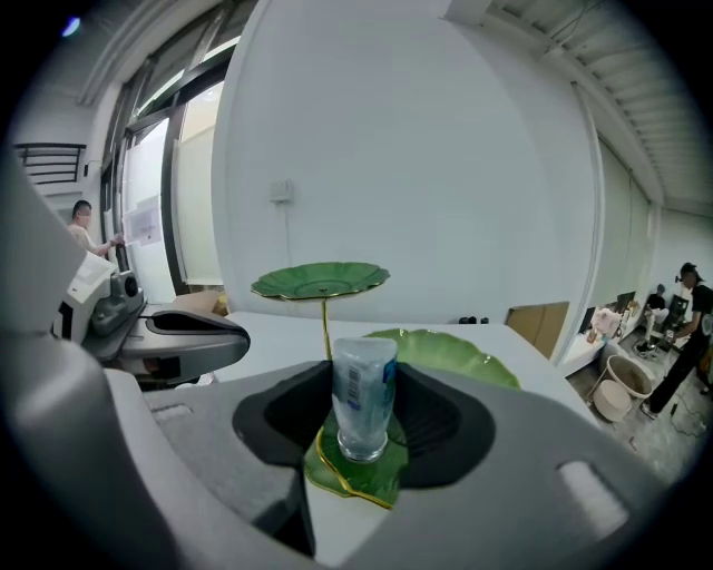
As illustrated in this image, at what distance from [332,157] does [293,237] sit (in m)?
0.344

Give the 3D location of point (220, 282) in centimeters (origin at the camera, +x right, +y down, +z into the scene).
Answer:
(-106.4, 0.7, 106.2)

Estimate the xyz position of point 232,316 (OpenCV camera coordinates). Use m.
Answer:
(-0.562, 0.156, 0.627)

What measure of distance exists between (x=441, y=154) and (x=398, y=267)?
479mm

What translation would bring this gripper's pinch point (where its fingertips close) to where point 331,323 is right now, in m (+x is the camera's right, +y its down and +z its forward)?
(-0.098, 0.100, 0.490)

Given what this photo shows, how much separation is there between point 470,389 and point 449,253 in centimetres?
65.8

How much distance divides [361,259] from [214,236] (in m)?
0.685

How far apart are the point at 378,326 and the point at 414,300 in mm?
218

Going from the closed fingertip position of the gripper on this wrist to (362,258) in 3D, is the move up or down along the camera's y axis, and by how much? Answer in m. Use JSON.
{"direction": "up", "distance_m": 0.140}

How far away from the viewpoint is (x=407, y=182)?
554 mm

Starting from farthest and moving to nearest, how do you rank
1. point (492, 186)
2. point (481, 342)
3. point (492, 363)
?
point (492, 186), point (481, 342), point (492, 363)

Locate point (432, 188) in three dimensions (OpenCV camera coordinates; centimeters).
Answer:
(27.1, -34.7, 55.5)

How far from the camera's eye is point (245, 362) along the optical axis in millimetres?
386

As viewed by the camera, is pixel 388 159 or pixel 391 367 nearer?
pixel 391 367

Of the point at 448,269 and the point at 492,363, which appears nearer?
the point at 492,363

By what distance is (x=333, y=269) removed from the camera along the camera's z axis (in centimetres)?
27.1

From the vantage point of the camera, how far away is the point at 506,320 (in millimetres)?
698

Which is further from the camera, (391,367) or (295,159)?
(295,159)

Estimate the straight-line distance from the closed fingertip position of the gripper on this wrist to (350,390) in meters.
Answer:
0.020

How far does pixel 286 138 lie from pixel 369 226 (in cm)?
49.4

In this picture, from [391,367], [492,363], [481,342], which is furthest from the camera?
[481,342]

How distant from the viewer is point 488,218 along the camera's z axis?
0.570m

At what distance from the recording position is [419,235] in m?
0.609

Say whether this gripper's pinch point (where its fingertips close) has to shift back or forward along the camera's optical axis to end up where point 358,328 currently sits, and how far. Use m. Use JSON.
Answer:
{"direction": "forward", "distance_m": 0.451}

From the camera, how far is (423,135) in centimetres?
49.5

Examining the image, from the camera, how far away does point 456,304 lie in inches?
26.89

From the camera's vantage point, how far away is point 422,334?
215 mm
